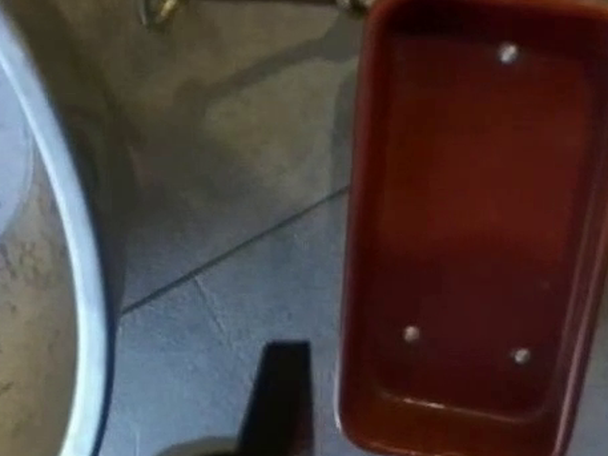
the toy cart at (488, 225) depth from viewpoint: 19.1 centimeters
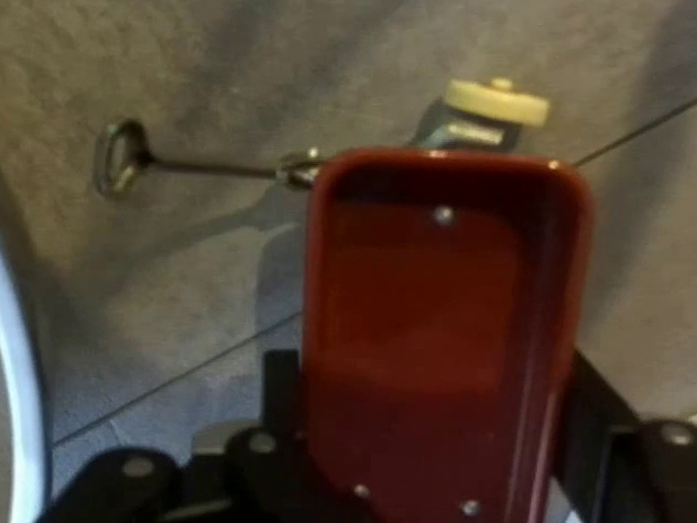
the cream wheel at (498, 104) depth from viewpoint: 17.5 centimeters
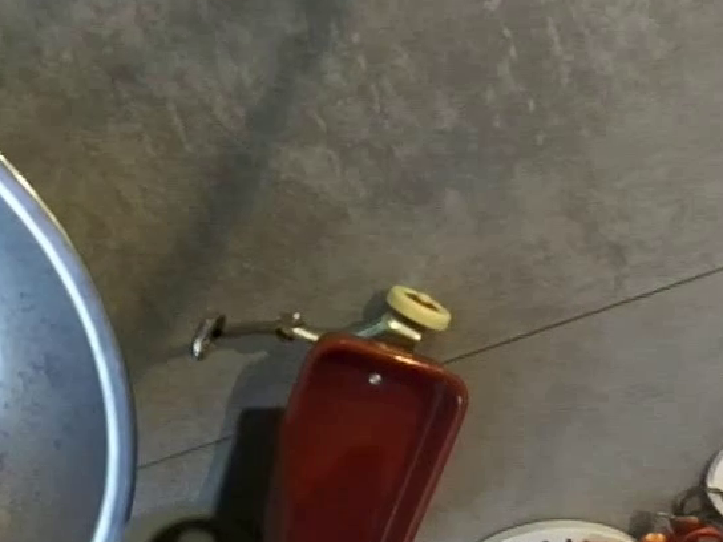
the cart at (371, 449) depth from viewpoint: 29.3 centimeters
